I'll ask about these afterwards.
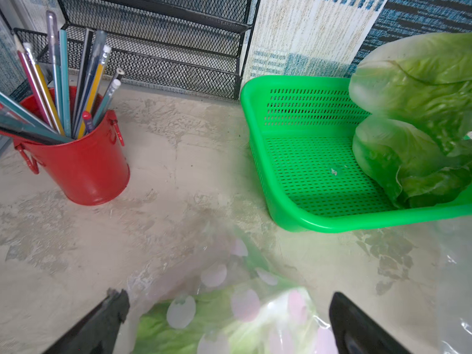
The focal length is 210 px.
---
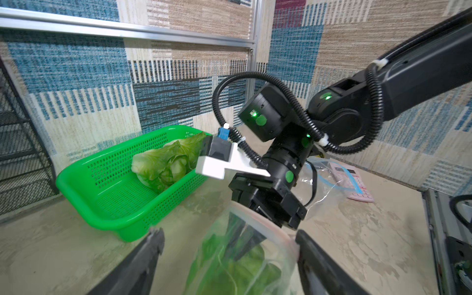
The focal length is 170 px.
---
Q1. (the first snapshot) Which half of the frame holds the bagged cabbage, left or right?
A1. right

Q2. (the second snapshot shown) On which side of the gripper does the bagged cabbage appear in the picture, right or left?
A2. left

